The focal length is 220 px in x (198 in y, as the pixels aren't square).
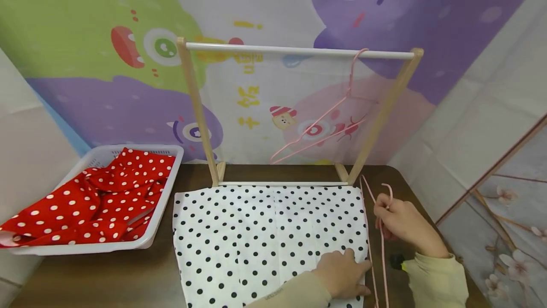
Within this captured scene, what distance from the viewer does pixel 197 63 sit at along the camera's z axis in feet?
1.542

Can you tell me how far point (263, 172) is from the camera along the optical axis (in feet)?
2.672

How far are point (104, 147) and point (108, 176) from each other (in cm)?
11.1

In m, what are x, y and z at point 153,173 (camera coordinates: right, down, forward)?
(-0.358, 0.061, 0.631)

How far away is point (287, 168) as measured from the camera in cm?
84.6

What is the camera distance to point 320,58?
1.449 ft

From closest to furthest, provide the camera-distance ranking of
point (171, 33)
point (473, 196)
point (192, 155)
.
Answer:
point (171, 33) → point (473, 196) → point (192, 155)

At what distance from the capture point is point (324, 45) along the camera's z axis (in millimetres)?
418

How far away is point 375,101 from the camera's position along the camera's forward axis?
1.810ft

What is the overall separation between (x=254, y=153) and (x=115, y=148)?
41.9 centimetres

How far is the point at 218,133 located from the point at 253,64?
0.852 ft

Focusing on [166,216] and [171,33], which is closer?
[171,33]

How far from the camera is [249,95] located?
521mm

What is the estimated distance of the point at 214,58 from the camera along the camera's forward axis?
0.456m

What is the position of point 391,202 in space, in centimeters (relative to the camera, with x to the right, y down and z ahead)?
(22.6, 10.4, 42.0)

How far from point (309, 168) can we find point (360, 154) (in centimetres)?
30.7

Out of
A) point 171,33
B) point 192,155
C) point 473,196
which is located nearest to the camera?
point 171,33

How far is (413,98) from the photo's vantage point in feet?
1.936

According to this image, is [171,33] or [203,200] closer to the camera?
[171,33]

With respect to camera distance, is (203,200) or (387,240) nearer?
(387,240)

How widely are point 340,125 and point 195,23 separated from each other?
0.438 metres

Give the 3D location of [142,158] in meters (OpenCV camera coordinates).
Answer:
(-0.394, 0.013, 0.638)

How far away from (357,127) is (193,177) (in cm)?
54.3
